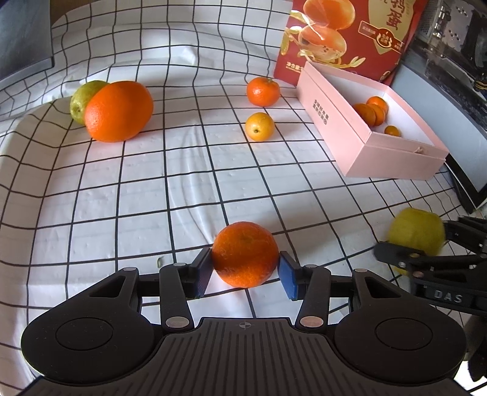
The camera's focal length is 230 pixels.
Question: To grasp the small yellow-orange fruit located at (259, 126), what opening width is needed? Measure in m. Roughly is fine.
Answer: Probably around 0.03 meters.

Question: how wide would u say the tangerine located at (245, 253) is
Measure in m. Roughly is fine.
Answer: I'd estimate 0.04 meters.

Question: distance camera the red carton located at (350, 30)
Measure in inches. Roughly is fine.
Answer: About 11 inches.

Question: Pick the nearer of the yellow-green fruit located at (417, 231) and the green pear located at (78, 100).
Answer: That would be the yellow-green fruit.

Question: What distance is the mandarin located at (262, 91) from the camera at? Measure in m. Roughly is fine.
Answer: It's about 0.29 meters away.

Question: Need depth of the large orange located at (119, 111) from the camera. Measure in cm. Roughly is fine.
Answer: 19 centimeters, roughly.

